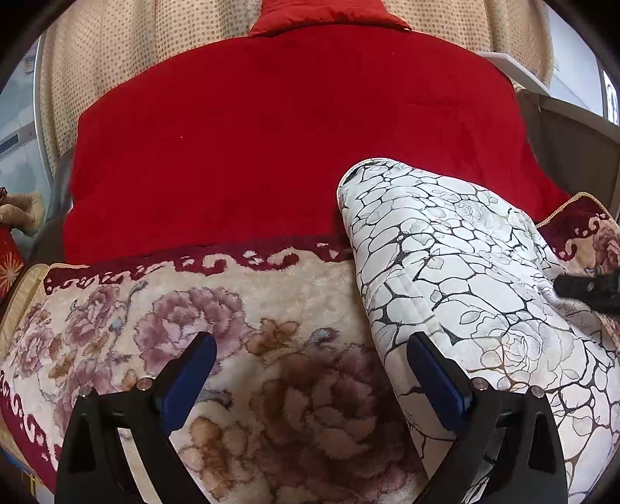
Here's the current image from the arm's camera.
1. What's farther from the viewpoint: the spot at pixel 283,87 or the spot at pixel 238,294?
spot at pixel 283,87
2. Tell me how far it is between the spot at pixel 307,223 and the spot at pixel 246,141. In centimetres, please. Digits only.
21.3
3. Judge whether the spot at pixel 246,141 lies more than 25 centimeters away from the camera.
yes
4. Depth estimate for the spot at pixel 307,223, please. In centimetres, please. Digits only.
39.2
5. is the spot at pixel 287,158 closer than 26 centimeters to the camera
no
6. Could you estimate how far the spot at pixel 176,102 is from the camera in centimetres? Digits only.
39.4
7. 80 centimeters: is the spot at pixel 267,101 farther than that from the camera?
no
